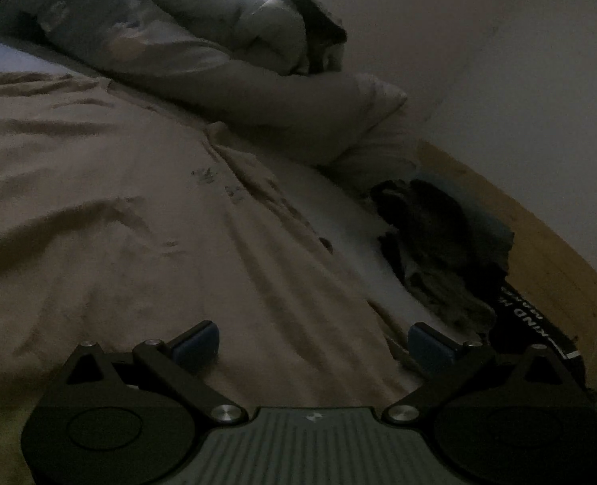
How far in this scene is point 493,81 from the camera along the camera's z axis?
3.721 ft

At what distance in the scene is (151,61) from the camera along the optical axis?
43.9 cm

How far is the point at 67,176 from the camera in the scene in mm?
169

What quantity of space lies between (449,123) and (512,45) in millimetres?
683

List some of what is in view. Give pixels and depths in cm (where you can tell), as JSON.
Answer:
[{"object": "crumpled duvet", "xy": [227, 61], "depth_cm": 52.6}, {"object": "white bed sheet", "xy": [347, 237]}, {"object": "tan garment", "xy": [119, 221], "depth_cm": 17.5}]

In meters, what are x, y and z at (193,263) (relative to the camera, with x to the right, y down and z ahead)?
(-0.071, 0.014, 0.193)

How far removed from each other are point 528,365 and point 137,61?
640 mm

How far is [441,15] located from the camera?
1.06 metres

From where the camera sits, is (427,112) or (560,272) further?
(427,112)

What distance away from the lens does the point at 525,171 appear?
0.93 meters

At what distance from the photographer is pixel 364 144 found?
2.742 ft

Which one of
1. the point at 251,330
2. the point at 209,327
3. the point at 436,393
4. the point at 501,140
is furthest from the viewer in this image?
the point at 501,140

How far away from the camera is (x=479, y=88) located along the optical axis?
1.20m

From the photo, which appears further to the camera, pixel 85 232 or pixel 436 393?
pixel 85 232

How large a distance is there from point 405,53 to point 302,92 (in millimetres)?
923

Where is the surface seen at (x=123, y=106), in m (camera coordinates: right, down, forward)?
(-0.259, -0.199, 0.351)

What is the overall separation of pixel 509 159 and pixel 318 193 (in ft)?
3.08

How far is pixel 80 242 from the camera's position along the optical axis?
0.446 ft
